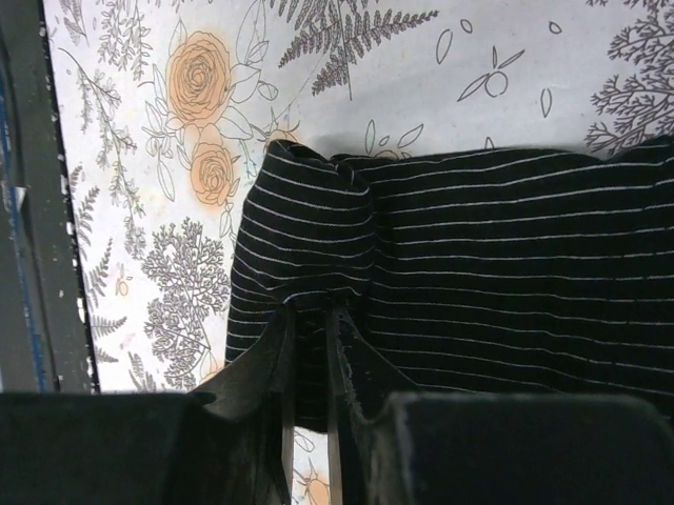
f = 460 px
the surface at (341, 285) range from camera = 14.3 cm.
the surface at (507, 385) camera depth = 13.3 cm.
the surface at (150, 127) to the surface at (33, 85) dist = 11.3 cm.
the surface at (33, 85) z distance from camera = 26.4 cm.
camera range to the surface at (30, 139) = 27.2 cm.
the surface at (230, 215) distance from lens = 19.4 cm.
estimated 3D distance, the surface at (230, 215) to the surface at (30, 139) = 17.3 cm.
